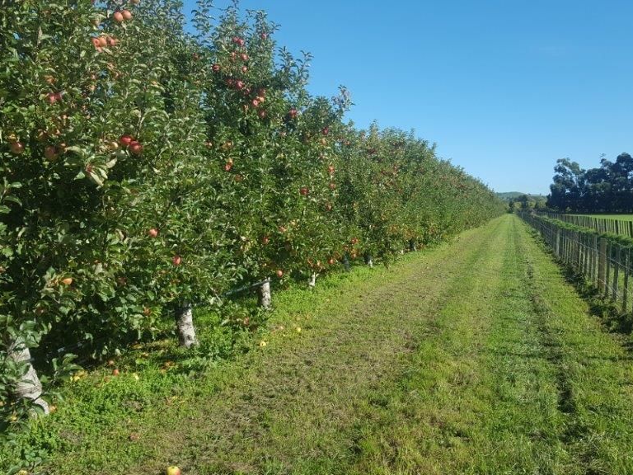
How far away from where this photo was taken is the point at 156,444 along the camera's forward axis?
4.93 meters

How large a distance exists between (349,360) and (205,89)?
5360 mm

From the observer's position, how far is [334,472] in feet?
14.0

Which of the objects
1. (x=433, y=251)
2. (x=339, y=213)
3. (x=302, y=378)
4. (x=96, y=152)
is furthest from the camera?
(x=433, y=251)

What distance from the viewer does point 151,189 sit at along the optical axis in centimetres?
487

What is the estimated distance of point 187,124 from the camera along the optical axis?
612 cm

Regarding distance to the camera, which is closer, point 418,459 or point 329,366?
point 418,459

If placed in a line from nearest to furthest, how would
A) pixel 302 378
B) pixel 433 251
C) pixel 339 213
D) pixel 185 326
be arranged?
pixel 302 378 → pixel 185 326 → pixel 339 213 → pixel 433 251

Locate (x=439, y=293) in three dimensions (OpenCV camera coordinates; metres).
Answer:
(3.47, 1.58, 12.53)

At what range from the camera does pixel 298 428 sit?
5144mm

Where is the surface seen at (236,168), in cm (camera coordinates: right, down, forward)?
(-140, -123, 830)

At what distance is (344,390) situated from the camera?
6126 mm

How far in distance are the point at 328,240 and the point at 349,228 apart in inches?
144

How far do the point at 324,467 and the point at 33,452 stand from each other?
2923mm

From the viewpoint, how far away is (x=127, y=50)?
5595 mm

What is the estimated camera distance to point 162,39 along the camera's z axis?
718 centimetres

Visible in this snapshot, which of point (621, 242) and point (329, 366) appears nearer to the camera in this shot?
point (329, 366)

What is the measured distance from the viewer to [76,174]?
13.7ft

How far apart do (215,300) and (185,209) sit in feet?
5.12

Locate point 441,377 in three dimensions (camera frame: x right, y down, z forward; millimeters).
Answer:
(1782, 1988, 6353)

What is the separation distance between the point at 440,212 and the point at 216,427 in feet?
75.5

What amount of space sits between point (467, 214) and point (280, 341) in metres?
36.2

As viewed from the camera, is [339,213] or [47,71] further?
[339,213]
